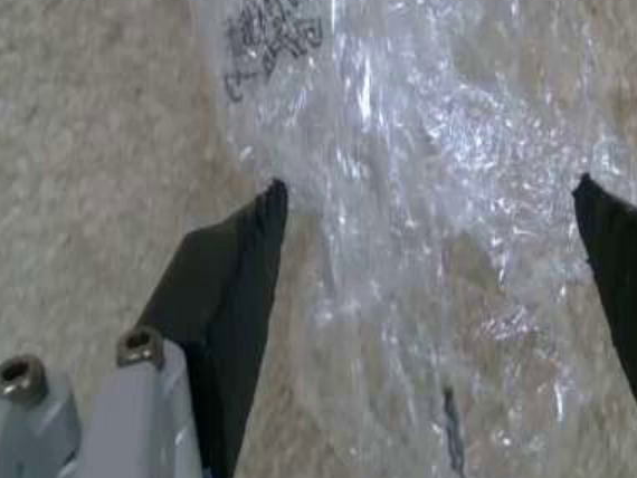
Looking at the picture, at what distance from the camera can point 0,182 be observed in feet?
0.490

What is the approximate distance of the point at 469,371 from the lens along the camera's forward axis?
146 millimetres

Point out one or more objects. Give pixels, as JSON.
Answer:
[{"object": "clear plastic wrapper", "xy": [400, 159]}]

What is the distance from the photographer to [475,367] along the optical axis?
146 mm

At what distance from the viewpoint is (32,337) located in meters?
0.141

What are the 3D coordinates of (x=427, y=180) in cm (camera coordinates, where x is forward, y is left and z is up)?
(14.9, -3.1, 1.2)

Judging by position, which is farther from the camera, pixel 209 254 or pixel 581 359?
pixel 581 359

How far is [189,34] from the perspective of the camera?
161 millimetres

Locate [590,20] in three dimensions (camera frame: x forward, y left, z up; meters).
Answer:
(0.173, -0.093, 0.056)

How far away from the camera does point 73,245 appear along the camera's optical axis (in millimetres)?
147

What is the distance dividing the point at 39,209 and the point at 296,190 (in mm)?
65

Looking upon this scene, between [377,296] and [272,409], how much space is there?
0.035m

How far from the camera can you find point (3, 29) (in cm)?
15.9

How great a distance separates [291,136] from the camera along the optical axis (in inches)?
5.85

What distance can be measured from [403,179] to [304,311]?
3.8 cm

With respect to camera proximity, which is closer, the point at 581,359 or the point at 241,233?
the point at 241,233

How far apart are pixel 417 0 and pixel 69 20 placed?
9.9 cm
